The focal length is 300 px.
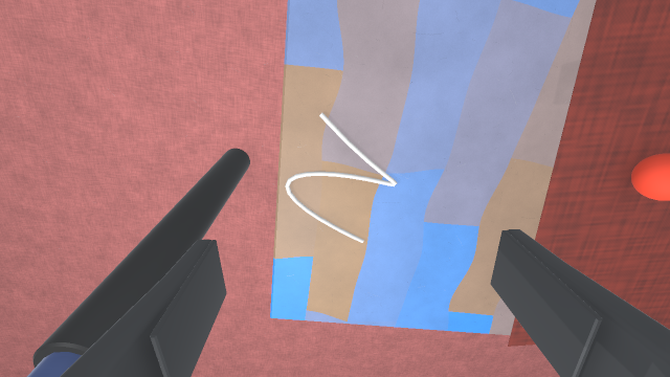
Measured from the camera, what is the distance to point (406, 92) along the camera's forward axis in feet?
0.84

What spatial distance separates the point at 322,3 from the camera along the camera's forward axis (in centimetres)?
22.7

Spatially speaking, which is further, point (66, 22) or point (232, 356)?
point (232, 356)

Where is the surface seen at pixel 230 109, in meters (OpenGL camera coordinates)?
(-0.334, 0.253, -0.963)

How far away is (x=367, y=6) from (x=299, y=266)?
0.26 metres

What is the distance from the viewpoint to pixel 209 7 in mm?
844

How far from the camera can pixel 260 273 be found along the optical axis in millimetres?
1249

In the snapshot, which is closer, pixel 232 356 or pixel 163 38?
pixel 163 38

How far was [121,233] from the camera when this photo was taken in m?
1.15

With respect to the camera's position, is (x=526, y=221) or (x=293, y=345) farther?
(x=293, y=345)

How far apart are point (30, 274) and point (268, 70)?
1.29 m

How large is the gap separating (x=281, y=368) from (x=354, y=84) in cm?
162.0

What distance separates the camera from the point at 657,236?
32.7 cm

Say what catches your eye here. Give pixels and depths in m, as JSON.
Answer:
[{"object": "ball", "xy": [653, 177], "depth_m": 0.263}]

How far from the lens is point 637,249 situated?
334mm

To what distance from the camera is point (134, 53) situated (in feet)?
2.91

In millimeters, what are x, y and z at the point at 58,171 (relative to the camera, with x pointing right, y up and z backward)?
(-954, 60, -1036)
